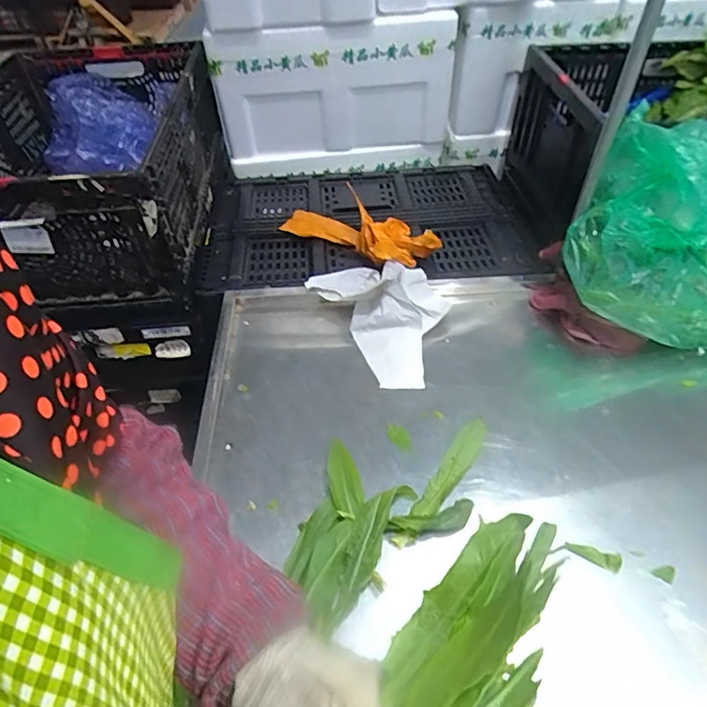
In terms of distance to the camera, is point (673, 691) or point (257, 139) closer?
point (673, 691)

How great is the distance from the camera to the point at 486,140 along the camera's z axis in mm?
1136

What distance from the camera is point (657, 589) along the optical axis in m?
0.50

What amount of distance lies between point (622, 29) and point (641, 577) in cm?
102.6

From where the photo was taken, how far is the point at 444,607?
0.34 metres

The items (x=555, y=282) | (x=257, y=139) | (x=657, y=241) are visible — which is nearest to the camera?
(x=657, y=241)

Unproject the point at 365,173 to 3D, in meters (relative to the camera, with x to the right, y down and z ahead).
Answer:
(0.025, -0.395, 1.090)

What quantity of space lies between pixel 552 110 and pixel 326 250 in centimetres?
48.3

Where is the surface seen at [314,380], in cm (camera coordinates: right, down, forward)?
(-5.5, 3.7, 69.5)

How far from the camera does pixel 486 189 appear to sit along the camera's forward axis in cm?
102.8

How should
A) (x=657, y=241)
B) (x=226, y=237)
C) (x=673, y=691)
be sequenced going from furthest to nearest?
1. (x=226, y=237)
2. (x=657, y=241)
3. (x=673, y=691)

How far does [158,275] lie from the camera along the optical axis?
0.78 m

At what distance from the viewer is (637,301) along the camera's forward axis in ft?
2.10

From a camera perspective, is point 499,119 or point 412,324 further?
point 499,119

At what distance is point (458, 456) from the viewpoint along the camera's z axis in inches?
23.75

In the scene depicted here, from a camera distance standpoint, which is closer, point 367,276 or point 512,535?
point 512,535

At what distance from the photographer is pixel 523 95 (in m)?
1.02

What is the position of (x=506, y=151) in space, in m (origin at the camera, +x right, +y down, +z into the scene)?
(0.347, -0.459, 1.128)

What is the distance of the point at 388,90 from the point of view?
99.2 centimetres

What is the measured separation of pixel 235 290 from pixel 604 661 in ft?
2.19

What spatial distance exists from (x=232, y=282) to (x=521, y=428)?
20.21 inches

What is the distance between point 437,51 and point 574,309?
1.923 feet

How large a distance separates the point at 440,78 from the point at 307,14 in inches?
11.48
